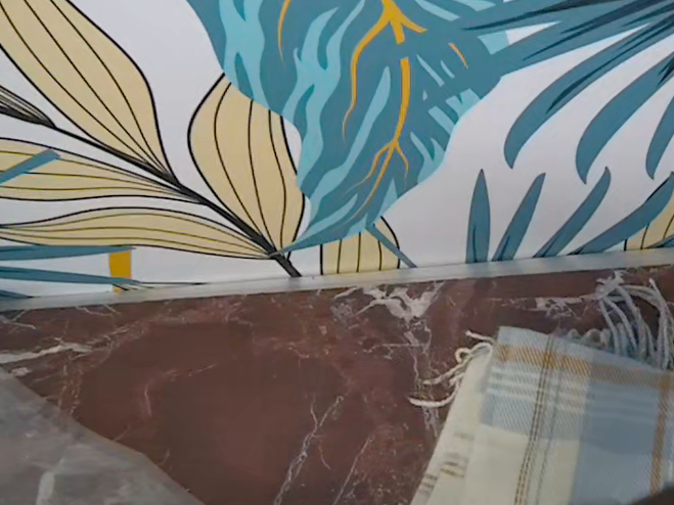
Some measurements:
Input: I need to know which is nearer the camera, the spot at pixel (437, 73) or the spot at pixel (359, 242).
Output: the spot at pixel (437, 73)
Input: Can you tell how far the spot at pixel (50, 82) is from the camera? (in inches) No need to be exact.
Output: 23 inches
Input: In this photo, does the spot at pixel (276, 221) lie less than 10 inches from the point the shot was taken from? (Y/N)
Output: N
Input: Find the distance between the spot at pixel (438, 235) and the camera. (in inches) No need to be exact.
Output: 26 inches
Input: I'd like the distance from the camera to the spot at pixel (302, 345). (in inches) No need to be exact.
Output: 25 inches
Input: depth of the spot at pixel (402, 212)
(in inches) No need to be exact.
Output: 25 inches
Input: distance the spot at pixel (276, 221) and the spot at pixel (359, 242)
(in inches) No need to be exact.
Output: 3 inches
